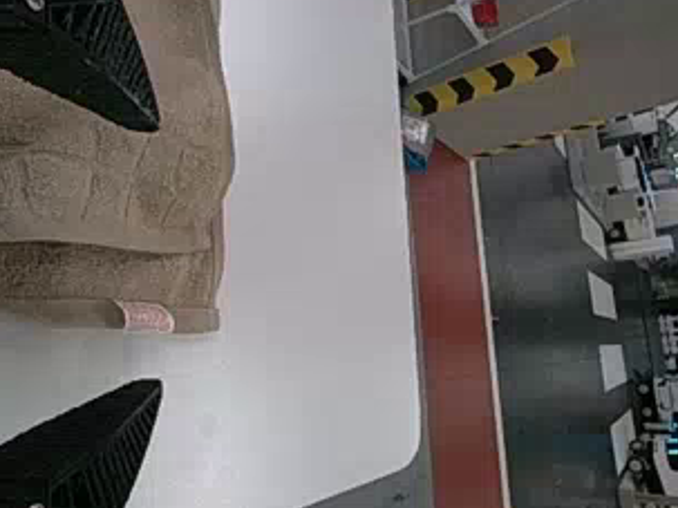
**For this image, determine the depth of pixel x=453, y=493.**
About 2.288 meters from the camera.

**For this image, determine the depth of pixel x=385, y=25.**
About 0.580 meters from the camera.

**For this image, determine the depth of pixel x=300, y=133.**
About 0.418 meters from the camera.

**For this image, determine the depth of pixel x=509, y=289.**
About 3.426 meters from the camera.

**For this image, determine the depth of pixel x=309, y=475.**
About 0.355 meters from the camera.

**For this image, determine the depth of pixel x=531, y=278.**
About 3.926 meters from the camera.

